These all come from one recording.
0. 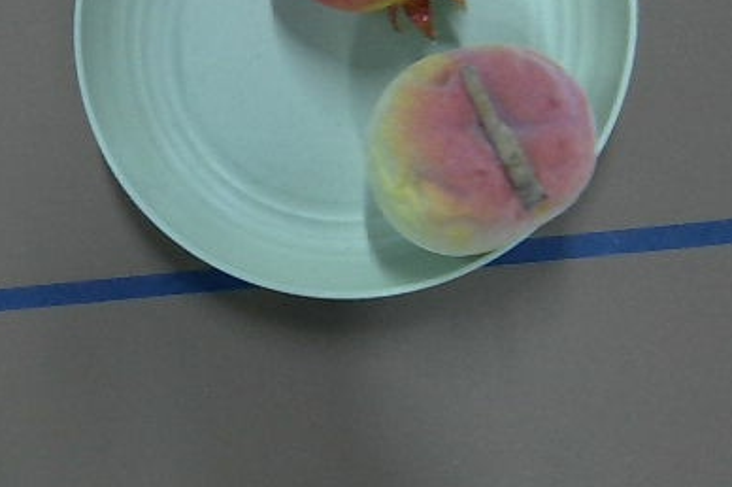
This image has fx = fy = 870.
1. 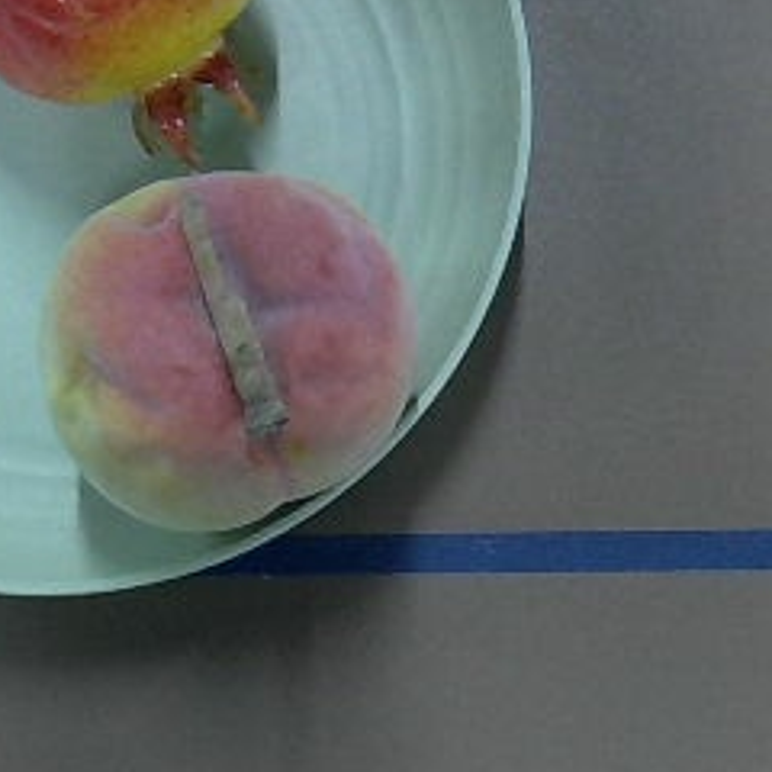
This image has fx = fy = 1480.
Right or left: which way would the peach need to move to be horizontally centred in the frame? right
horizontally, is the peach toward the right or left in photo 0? right
